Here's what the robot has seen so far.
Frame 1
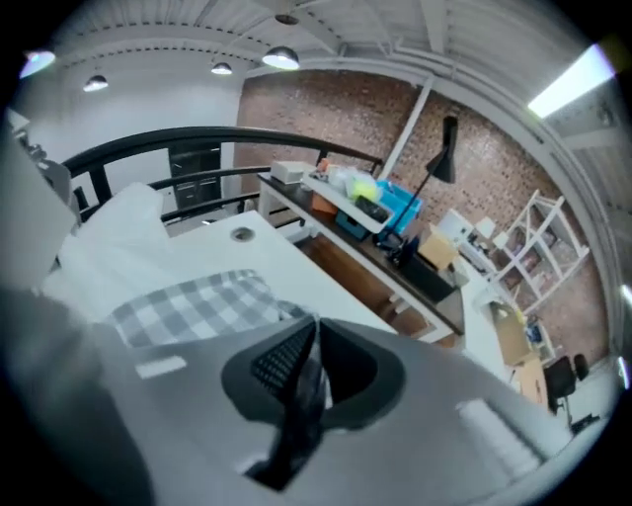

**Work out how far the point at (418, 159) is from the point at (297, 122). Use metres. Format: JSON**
{"result_m": 2.75}

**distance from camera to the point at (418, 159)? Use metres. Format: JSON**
{"result_m": 1.84}

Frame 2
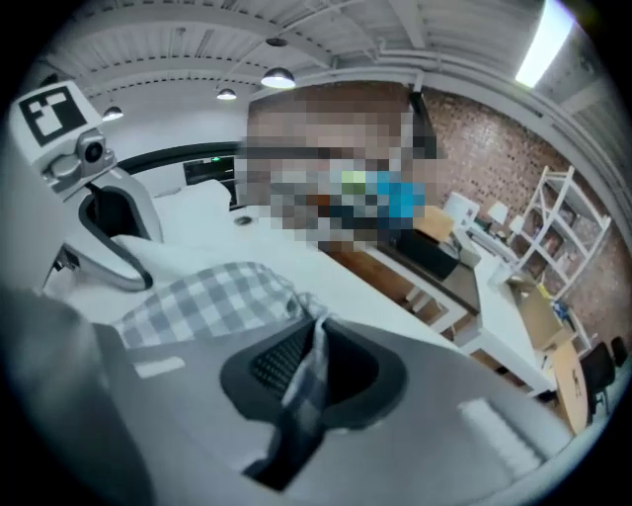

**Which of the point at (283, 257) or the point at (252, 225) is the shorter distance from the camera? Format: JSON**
{"result": "point at (283, 257)"}

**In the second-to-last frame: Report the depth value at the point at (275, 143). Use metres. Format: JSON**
{"result_m": 0.77}

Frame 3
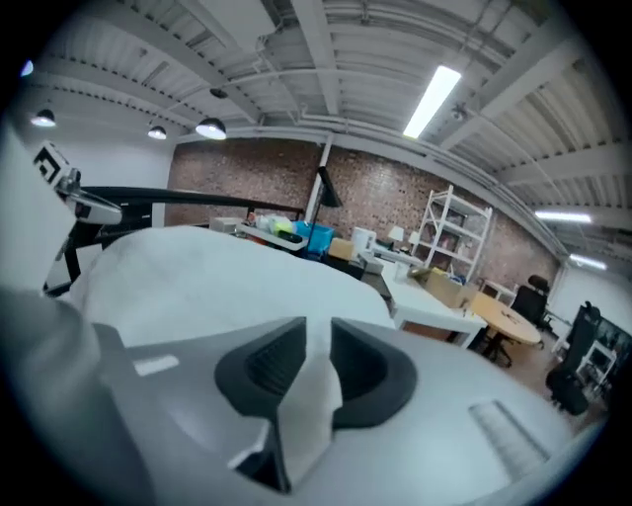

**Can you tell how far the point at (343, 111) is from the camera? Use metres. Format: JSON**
{"result_m": 2.14}

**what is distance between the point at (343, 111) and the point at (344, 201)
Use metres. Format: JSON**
{"result_m": 1.71}

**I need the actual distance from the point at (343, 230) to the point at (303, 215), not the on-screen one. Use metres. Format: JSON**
{"result_m": 0.85}

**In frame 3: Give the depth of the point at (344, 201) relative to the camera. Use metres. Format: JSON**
{"result_m": 2.75}

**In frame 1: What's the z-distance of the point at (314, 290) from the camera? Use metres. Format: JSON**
{"result_m": 0.33}

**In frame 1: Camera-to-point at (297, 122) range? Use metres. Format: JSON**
{"result_m": 2.87}

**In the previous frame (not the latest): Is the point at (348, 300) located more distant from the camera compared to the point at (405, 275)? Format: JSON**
{"result": false}

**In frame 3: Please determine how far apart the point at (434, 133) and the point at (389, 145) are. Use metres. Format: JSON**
{"result_m": 0.86}

